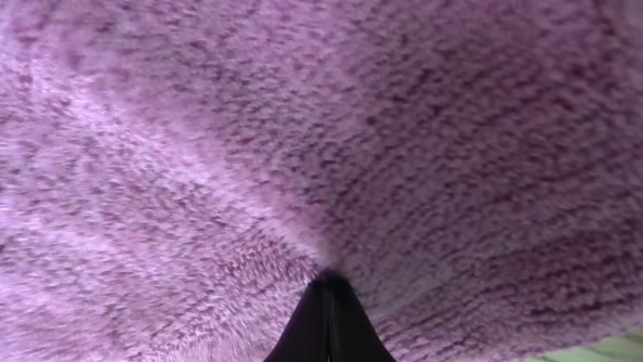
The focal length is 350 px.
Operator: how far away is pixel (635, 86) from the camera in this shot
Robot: about 63 mm
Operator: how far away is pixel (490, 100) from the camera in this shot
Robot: about 68 mm
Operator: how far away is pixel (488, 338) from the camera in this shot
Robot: about 92 mm
